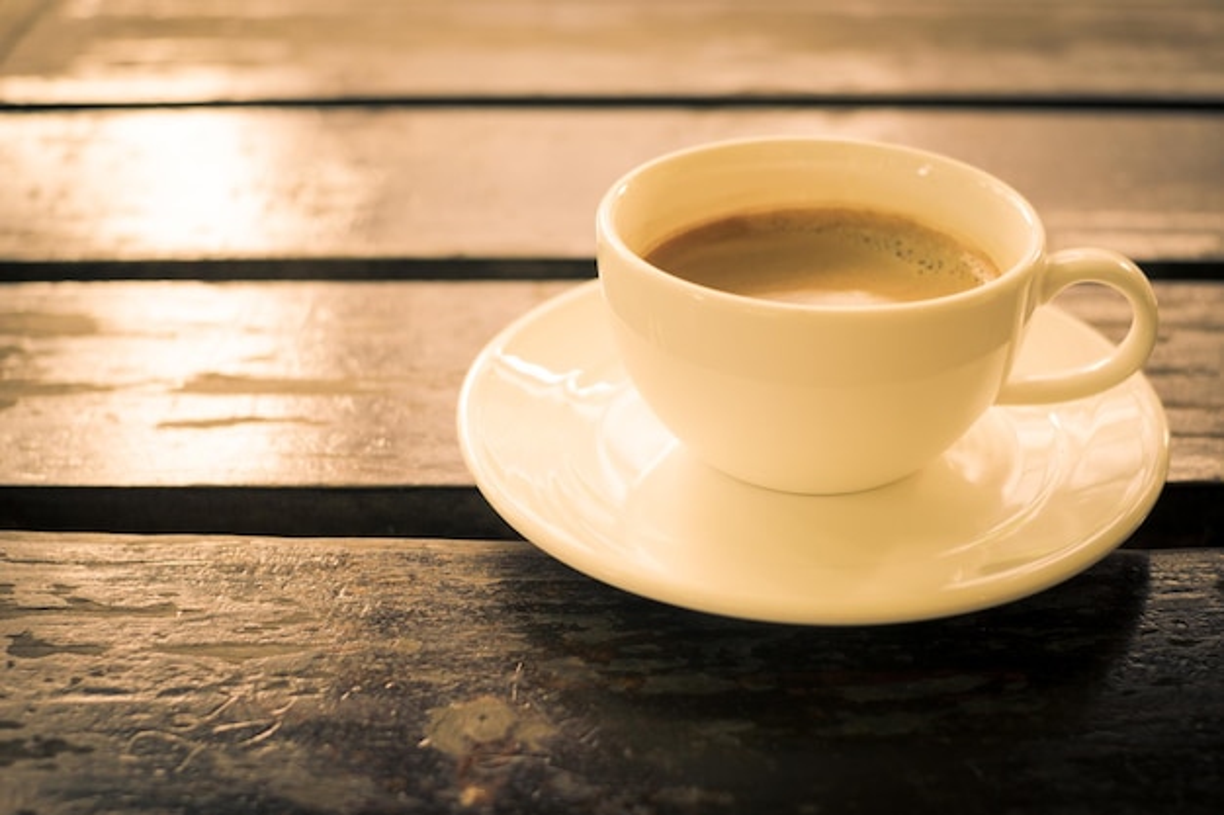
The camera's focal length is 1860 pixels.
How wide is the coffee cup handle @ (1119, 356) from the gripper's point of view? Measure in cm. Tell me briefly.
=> The real-world width of the coffee cup handle @ (1119, 356) is close to 2.6 cm.
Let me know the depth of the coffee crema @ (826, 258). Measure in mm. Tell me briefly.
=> From the lens, the coffee crema @ (826, 258) is about 453 mm away.
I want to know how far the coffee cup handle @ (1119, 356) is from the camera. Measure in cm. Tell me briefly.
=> The depth of the coffee cup handle @ (1119, 356) is 40.0 cm.
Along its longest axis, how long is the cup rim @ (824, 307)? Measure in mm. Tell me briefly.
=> The span of the cup rim @ (824, 307) along its longest direction is 95 mm.
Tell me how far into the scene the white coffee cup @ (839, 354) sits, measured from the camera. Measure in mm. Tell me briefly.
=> Looking through the camera, the white coffee cup @ (839, 354) is about 365 mm away.
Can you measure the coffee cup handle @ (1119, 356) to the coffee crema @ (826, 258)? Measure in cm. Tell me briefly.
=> The estimated distance from the coffee crema @ (826, 258) to the coffee cup handle @ (1119, 356) is 8.2 cm.
